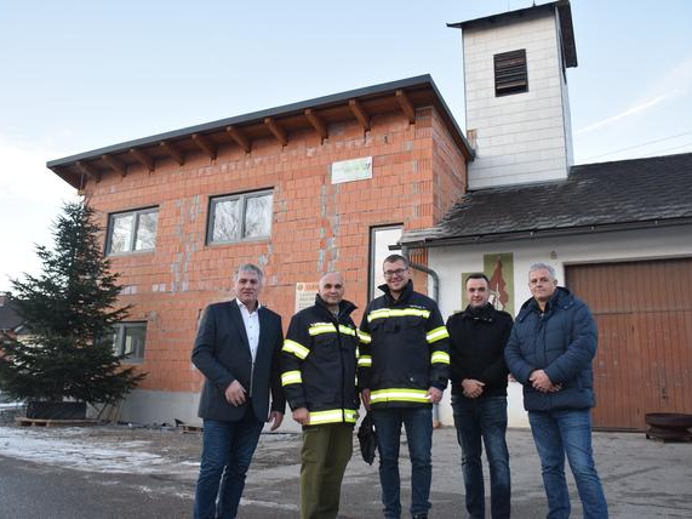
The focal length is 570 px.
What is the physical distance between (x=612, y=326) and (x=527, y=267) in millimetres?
1682

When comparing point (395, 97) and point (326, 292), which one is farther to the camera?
point (395, 97)

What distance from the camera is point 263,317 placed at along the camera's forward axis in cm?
413

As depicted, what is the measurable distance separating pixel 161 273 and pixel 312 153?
4725 mm

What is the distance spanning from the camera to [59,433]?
10.0 meters

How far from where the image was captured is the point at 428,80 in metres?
10.8

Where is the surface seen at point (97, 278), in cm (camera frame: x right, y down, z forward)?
(-567, 43, 1293)

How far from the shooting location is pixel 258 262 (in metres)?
12.4

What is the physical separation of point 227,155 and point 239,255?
8.57 feet

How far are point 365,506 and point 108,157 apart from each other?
42.1ft

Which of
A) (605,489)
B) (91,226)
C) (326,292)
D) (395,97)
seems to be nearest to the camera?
(326,292)

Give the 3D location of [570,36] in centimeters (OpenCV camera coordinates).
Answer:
(598, -594, 1536)

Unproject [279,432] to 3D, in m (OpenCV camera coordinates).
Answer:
(-1.29, 3.35, 11.05)

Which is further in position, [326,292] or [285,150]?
[285,150]

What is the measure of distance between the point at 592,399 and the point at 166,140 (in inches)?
477

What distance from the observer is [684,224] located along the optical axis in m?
8.85

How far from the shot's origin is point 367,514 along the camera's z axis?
4.39 m

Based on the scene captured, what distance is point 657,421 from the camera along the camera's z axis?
27.0 ft

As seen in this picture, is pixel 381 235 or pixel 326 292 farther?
pixel 381 235

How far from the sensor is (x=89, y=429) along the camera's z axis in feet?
35.5

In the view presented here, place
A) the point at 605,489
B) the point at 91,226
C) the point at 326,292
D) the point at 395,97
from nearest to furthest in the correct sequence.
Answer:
1. the point at 326,292
2. the point at 605,489
3. the point at 395,97
4. the point at 91,226

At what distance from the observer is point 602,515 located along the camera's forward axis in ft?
11.4

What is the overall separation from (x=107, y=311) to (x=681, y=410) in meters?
12.4
